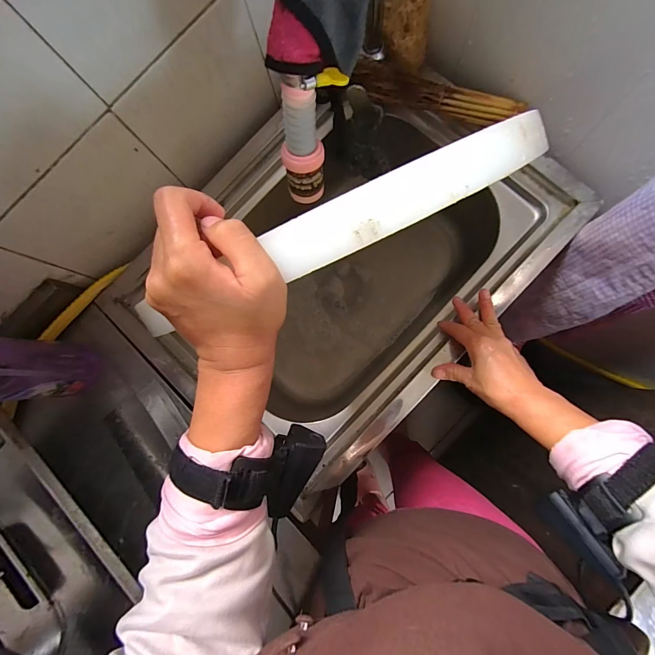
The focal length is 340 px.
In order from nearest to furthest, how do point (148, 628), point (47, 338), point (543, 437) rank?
point (148, 628) < point (543, 437) < point (47, 338)

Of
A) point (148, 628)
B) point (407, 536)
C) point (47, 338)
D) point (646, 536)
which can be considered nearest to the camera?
point (148, 628)

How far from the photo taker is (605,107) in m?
0.377

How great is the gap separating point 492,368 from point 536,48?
372 millimetres

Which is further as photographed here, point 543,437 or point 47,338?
point 47,338

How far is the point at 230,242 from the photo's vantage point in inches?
7.57

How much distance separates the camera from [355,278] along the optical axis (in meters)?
0.644

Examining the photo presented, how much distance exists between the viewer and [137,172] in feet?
1.482

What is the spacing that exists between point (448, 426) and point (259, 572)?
949 millimetres

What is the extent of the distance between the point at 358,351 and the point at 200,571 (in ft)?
1.475

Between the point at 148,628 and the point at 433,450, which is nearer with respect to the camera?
the point at 148,628

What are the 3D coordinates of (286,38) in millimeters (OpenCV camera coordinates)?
(-28, -199, 237)

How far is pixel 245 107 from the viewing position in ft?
1.625

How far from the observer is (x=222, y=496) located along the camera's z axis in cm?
21.4

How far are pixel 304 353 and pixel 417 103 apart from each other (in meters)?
0.423

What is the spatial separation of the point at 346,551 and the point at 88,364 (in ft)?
1.351

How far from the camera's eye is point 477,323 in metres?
0.422

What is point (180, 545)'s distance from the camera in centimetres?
22.2

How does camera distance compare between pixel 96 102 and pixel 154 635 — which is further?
pixel 96 102

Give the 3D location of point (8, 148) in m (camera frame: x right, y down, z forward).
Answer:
(-0.302, -0.169, 0.327)

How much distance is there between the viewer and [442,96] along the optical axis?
1.442 feet

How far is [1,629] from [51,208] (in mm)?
427

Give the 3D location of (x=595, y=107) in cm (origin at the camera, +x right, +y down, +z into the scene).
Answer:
(30.5, -24.9, 38.4)
